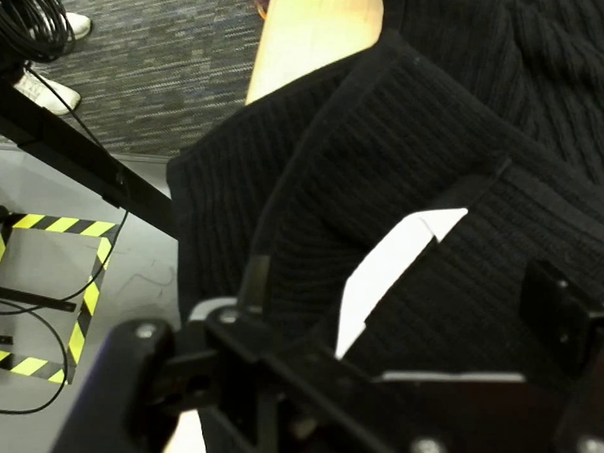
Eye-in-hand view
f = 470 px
Question: In terms of depth, which comes first from the camera: pixel <404, 371> or pixel <108, 378>?
Answer: Pixel <108, 378>

Question: Camera-wise, the white tag @ <388, 263> or the black ribbed knit cloth @ <314, 174>, which is closer?
Answer: The white tag

Question: Camera distance of pixel <331, 420>?
Answer: ~8 cm

Question: Depth comparison between pixel <129, 60> and pixel <367, 159>: which is farther?
Answer: Pixel <129, 60>

Question: Depth estimate for pixel <337, 261>, please.
Answer: ~20 cm

Question: Estimate depth: pixel <372, 247>.
Answer: ~20 cm

Question: Checking: how far is the black ribbed knit cloth @ <314, 174> from pixel <331, 420>?
Answer: ~14 cm

